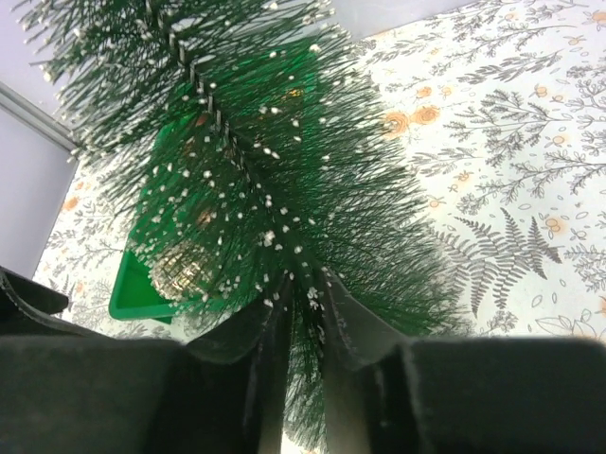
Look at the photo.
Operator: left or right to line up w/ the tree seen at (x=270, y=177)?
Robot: Left
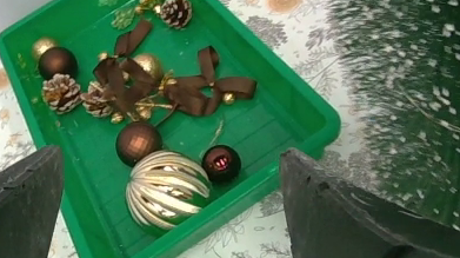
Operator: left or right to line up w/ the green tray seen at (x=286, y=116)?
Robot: Right
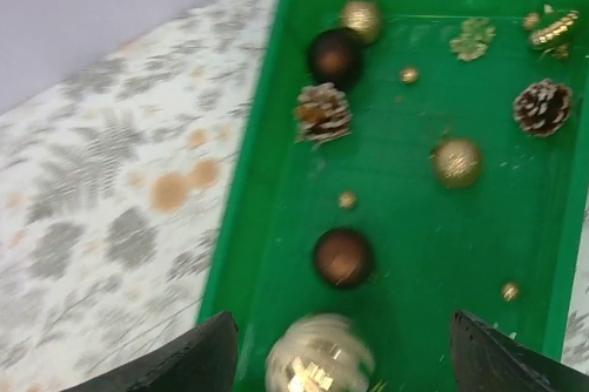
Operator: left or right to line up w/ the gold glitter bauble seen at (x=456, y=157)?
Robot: Right
